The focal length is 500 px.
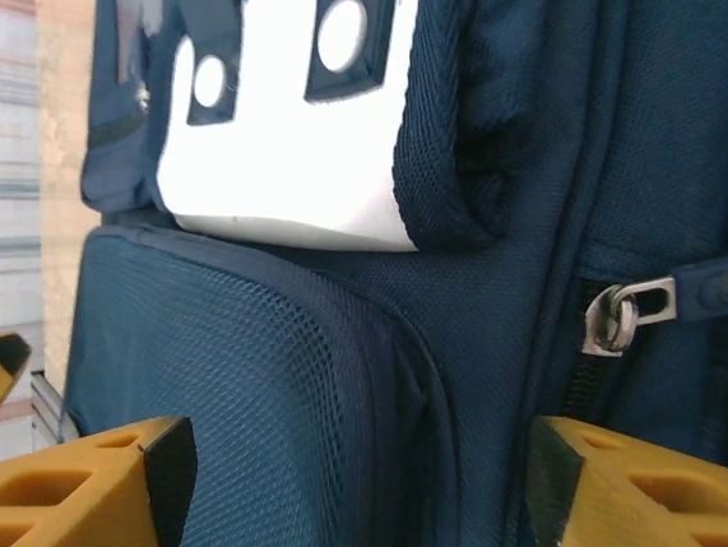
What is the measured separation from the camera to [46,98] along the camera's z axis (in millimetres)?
535

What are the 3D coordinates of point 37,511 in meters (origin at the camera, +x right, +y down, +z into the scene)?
(-0.040, 0.029, 0.061)

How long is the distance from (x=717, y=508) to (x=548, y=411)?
1.56 inches

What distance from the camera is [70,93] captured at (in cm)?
48.2

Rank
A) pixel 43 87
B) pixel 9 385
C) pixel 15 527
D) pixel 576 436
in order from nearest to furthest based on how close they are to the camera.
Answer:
1. pixel 15 527
2. pixel 576 436
3. pixel 9 385
4. pixel 43 87

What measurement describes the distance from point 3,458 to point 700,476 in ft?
2.814

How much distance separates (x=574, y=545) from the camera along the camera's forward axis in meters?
0.076

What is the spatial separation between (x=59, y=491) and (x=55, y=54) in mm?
576

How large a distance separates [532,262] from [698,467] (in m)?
0.043

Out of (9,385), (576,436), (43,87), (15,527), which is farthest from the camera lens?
(43,87)

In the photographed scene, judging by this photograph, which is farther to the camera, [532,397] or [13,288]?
[13,288]

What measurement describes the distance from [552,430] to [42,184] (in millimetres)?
652

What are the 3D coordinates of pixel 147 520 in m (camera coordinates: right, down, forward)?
(-0.033, 0.038, 0.076)

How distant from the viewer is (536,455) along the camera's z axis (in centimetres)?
9.0

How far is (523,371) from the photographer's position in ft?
0.334

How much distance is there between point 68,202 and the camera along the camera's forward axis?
0.514 m

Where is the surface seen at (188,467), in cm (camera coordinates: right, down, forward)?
(-3.3, 3.6, 9.2)

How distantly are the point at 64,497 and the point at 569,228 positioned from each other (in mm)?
98

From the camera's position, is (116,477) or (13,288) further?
(13,288)

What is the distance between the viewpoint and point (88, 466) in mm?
72

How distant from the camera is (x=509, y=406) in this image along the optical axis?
10.3 cm

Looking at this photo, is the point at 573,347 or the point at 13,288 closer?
the point at 573,347

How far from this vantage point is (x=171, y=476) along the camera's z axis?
85 millimetres
